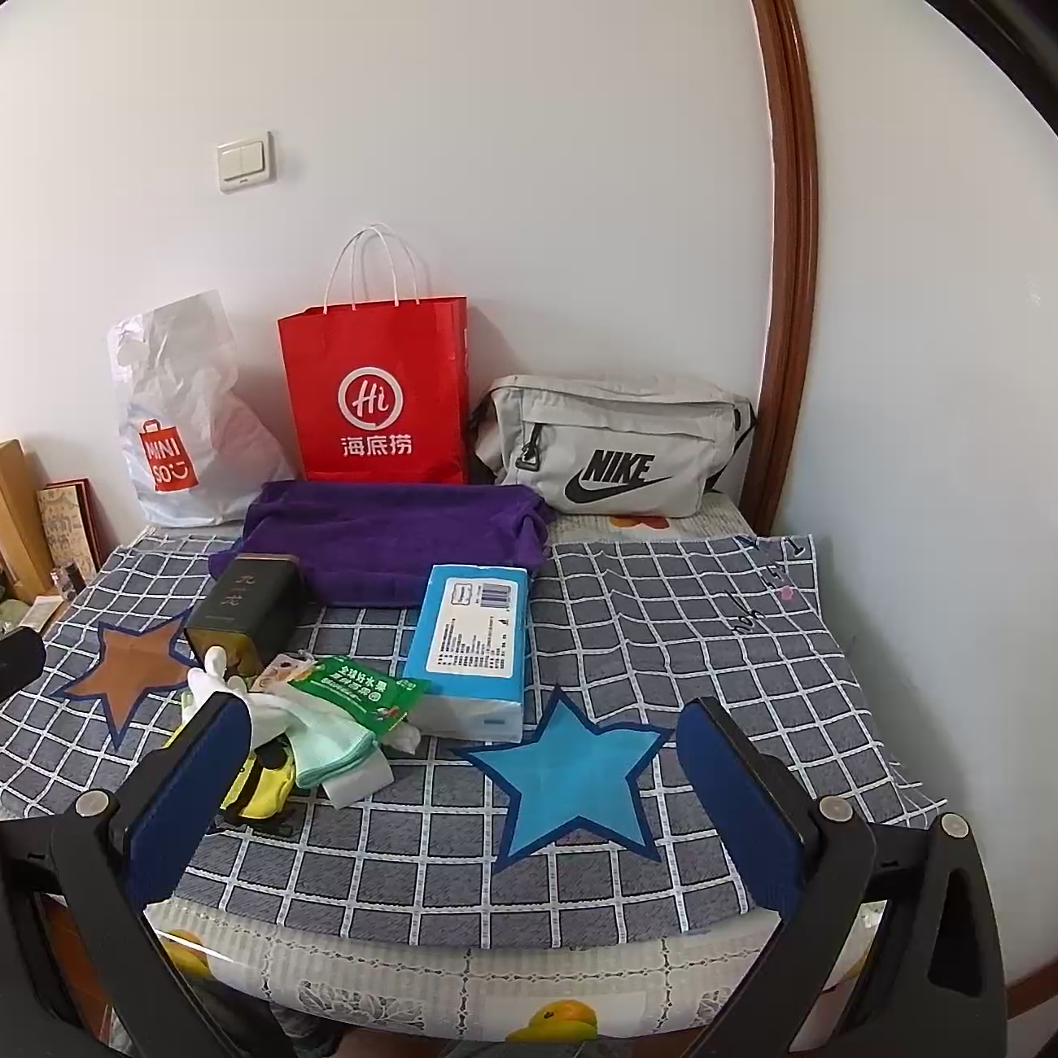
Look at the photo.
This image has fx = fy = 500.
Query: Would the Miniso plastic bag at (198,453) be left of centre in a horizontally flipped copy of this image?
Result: no
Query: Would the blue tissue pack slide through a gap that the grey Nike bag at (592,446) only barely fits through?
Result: yes
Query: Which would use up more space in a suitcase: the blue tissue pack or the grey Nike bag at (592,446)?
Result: the grey Nike bag
